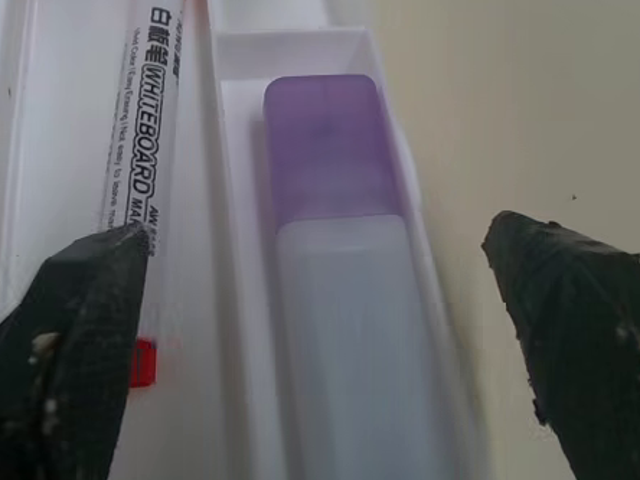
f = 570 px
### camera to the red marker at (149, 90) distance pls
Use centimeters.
It's 13.2 cm away.

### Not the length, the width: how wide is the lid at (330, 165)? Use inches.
1.0 in

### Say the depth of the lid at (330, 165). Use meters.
Roughly 0.122 m.

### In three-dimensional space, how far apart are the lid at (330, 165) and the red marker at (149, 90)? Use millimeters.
46 mm or so.

